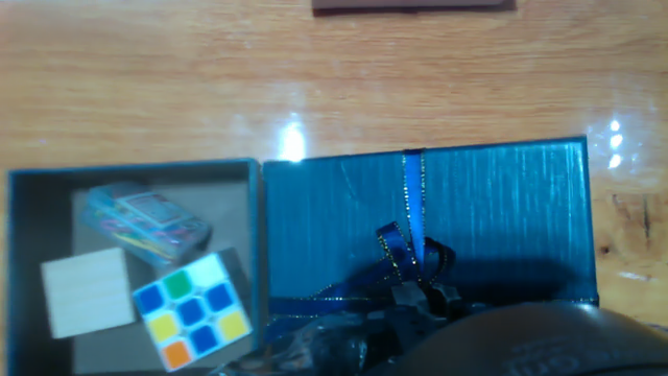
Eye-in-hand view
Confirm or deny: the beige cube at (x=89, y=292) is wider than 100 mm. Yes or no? No
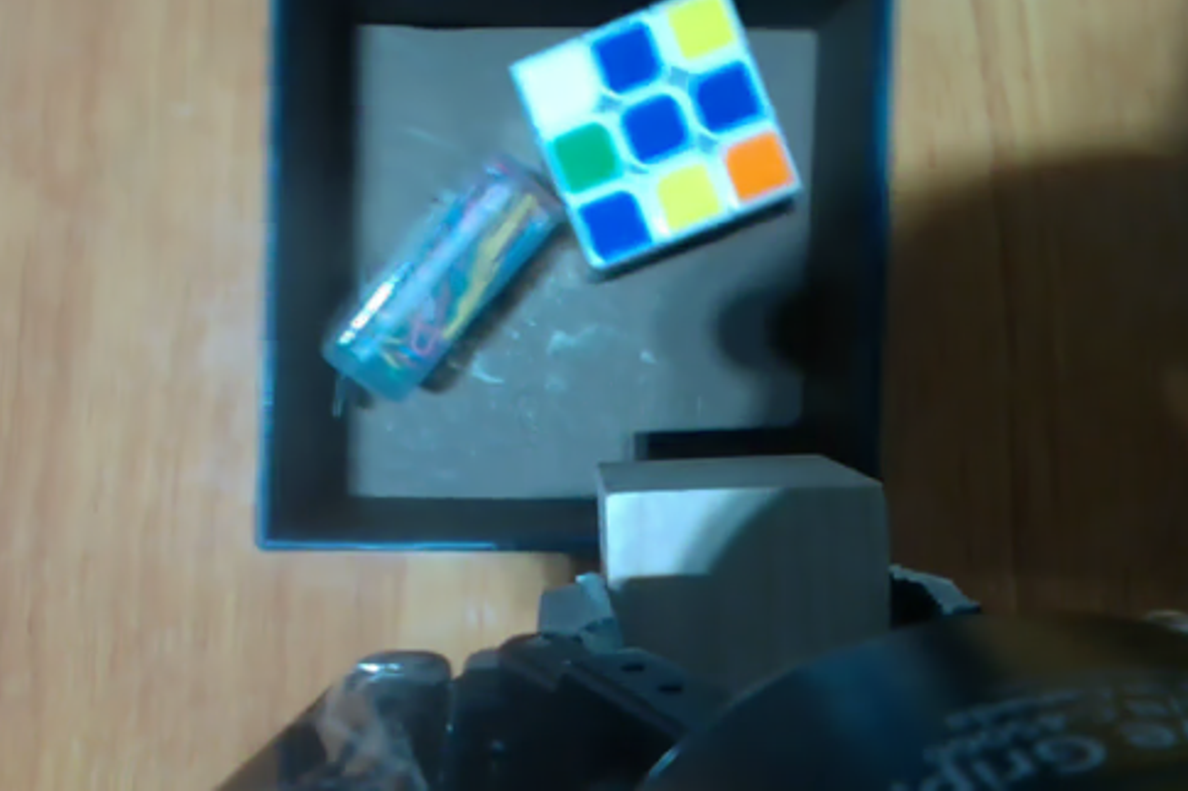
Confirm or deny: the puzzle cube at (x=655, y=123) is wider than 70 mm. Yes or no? No
